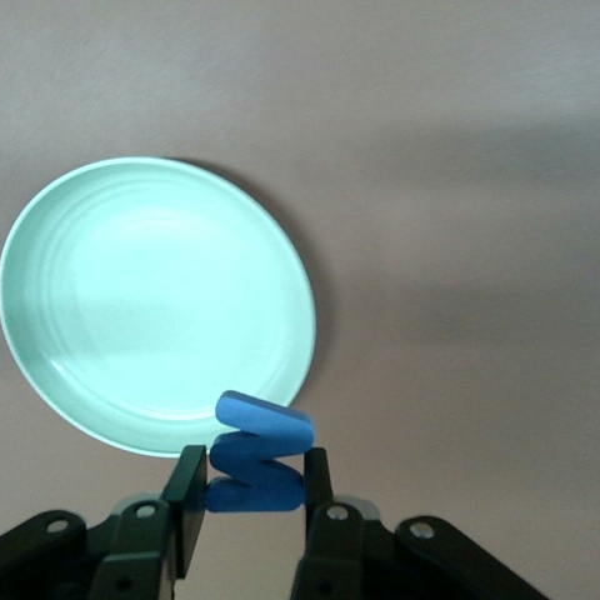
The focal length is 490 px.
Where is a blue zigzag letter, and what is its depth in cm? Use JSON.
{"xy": [261, 484], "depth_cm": 15.0}
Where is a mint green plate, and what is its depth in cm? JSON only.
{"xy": [153, 293], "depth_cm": 31.7}
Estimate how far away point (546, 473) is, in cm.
34.7
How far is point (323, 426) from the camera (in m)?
0.35
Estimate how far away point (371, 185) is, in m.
0.29
